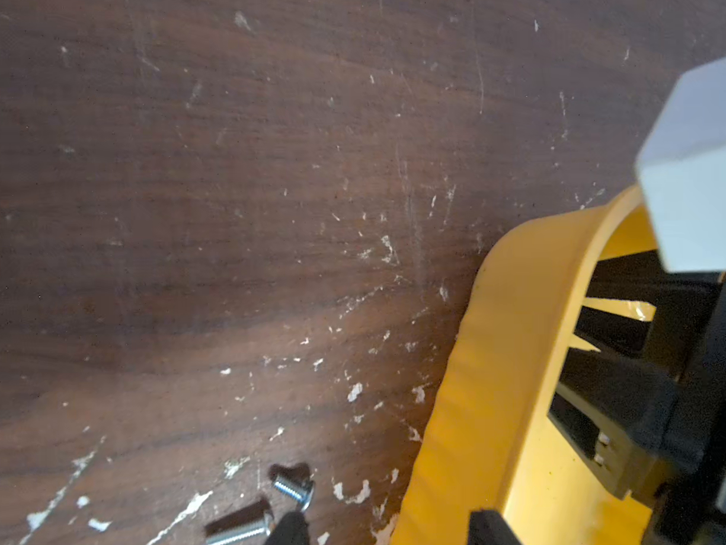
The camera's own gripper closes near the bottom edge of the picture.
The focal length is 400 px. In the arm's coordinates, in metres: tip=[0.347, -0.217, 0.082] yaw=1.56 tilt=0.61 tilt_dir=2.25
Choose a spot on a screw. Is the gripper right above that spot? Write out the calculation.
Screw: at (251, 528)
Going straight down, the gripper lands at: (301, 429)
Gap right in the picture ≈ -0.020 m
Gap up in the picture ≈ -0.032 m
Picture right, in the arm's axes = (cos(yaw), sin(yaw)) = (cos(1.56), sin(1.56)) = (0.011, 1.000)
Picture up, in the arm's axes = (-sin(yaw), cos(yaw)) = (-1.000, 0.011)
Move = gap right × picture right + gap up × picture up = -0.020 × (0.011, 1.000) + (-0.032) × (-1.000, 0.011) = (0.032, -0.020) m
Target = tip + move = (0.347, -0.217) + (0.032, -0.020) = (0.379, -0.237) m
Length of the move = √(0.032² + (-0.020)²) = 0.038 m
Lined up (within 0.02 m)? 0.038 ≥ 0.02, so no
